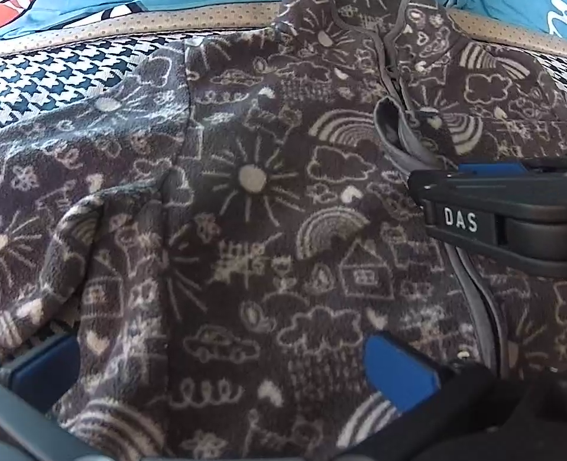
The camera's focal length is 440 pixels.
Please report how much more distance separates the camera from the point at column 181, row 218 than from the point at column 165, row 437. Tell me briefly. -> Approximately 2.3 inches.
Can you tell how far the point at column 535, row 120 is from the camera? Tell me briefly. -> Maybe 11.4 inches.
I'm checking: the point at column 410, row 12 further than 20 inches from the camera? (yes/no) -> No.
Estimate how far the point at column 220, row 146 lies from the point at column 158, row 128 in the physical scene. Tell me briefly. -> 1.5 inches or so.
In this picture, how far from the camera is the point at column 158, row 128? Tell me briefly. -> Somewhere near 9.3 inches.
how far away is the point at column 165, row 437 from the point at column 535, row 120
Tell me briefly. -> It's about 12.5 inches.
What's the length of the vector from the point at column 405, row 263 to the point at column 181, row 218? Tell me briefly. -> Straight line: 4.6 inches.
